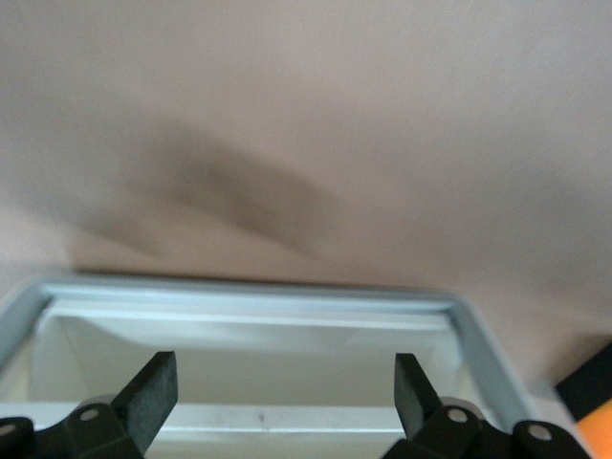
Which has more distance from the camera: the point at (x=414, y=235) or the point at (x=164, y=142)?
The point at (x=414, y=235).
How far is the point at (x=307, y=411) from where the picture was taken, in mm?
180 millimetres.
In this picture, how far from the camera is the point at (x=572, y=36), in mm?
167 millimetres.
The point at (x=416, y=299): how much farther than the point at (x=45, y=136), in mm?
57 millimetres.
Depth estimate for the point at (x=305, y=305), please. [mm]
235 millimetres.
